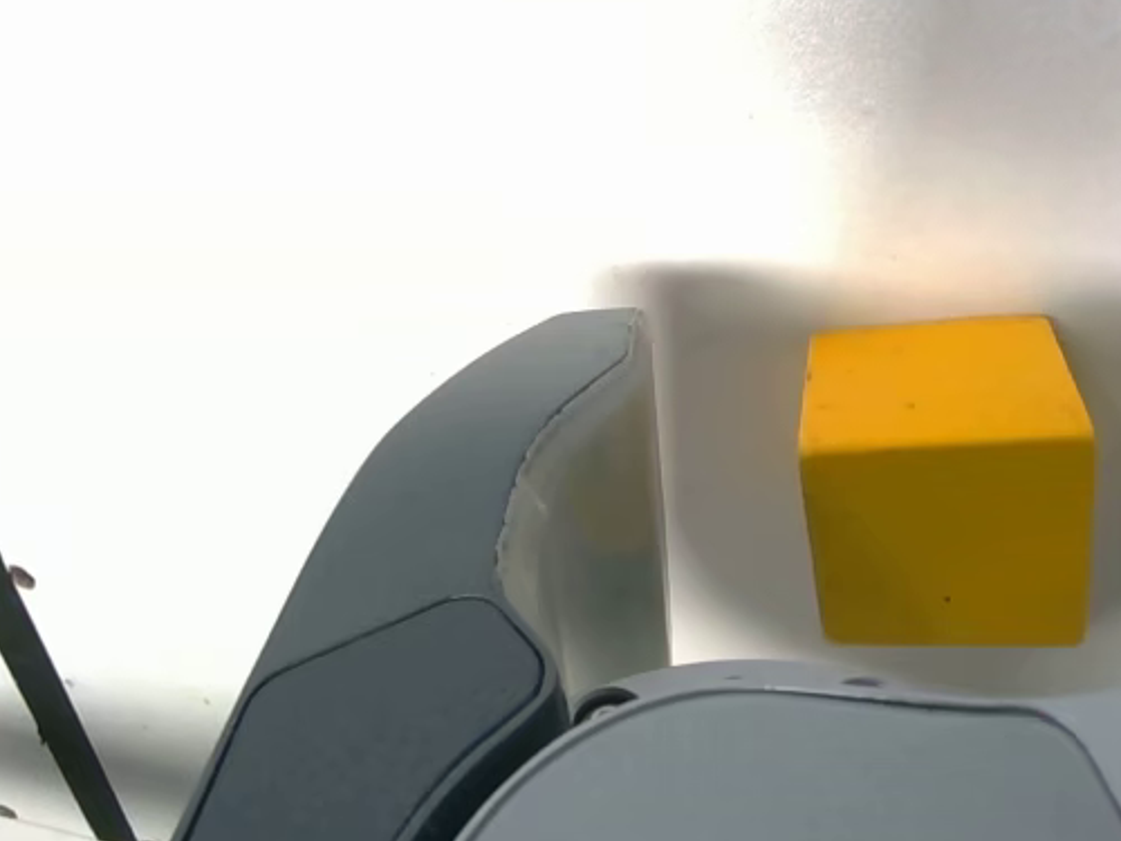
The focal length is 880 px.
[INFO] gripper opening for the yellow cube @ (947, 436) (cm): 3.9
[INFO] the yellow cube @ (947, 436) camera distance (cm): 12.2
